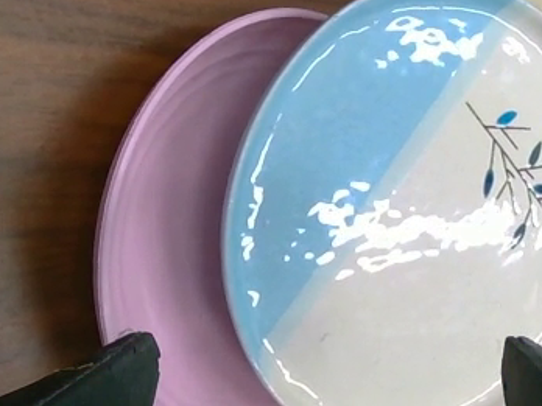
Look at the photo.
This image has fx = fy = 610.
The distance from the camera to the surface at (17,11) comes out to 20 centimeters.
The actual distance between the surface at (326,388) and the surface at (17,11) is close to 17 centimeters.
From the camera's viewpoint, the closer of the surface at (320,19) and the surface at (17,175) is the surface at (17,175).
From the lens, the surface at (489,262) is about 28 centimeters away.
The surface at (326,388) sits 25 centimeters from the camera.
The surface at (268,0) has a depth from the camera of 27 centimeters.
The distance from the camera to the surface at (323,371) is 25 centimeters.
